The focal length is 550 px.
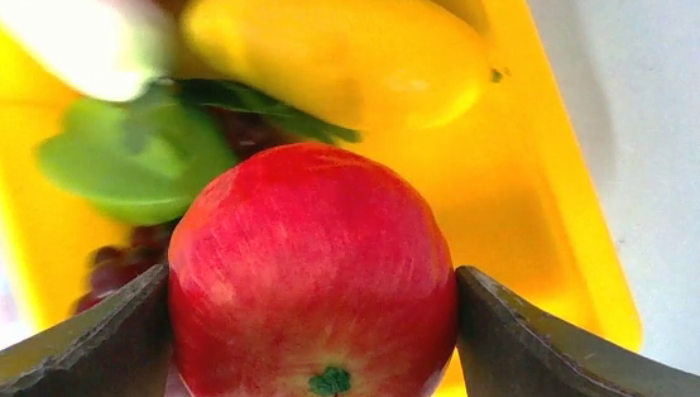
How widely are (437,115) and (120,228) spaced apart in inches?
7.12

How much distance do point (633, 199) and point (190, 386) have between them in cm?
18.7

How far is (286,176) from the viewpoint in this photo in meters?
0.120

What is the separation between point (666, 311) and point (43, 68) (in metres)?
0.316

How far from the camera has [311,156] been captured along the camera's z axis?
126 mm

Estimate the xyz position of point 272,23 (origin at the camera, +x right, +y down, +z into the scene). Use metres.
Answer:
(-0.029, -0.065, 0.203)

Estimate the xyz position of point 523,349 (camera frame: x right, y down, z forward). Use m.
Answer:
(0.031, 0.027, 0.097)

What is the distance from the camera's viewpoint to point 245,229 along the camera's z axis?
0.112m

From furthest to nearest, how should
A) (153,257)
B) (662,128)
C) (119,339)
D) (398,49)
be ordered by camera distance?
(153,257) > (662,128) > (398,49) > (119,339)

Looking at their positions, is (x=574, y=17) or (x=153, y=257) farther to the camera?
(x=153, y=257)

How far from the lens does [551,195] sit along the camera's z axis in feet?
0.585

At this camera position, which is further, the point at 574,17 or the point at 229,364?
the point at 574,17

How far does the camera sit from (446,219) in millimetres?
244

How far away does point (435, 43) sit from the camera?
195 mm

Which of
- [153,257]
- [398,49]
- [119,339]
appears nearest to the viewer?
[119,339]

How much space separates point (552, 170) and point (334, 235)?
3.64 inches

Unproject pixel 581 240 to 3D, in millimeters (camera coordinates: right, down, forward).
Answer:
(72, 13, 173)

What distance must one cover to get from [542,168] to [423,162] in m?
0.076

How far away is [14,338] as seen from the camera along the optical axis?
0.332m

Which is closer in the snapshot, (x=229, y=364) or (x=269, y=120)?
(x=229, y=364)

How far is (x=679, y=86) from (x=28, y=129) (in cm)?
29.1

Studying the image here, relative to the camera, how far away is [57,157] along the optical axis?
24.4 cm

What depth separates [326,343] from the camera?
0.110 m
